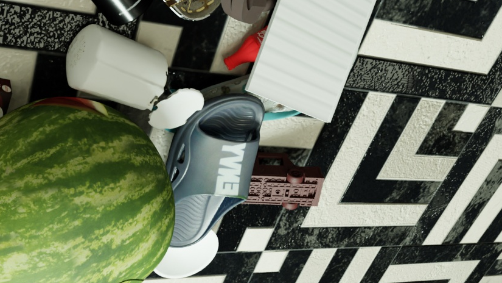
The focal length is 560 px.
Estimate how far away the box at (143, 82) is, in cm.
65.7
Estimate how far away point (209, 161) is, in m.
0.696
